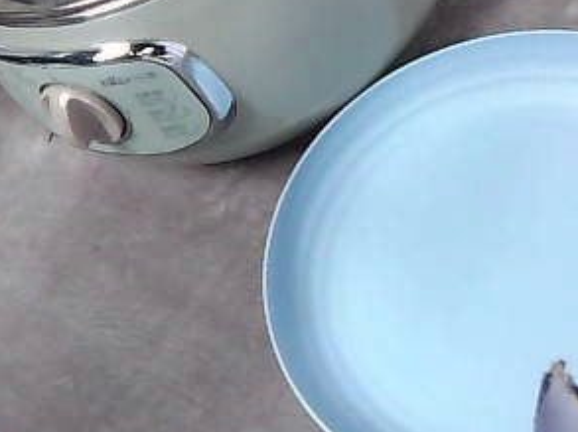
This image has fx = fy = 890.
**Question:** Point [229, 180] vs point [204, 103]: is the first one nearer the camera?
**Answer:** No

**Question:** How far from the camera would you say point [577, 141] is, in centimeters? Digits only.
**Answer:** 38.4

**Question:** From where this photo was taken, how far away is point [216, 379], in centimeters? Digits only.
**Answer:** 40.1

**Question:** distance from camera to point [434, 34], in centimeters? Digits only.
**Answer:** 44.2

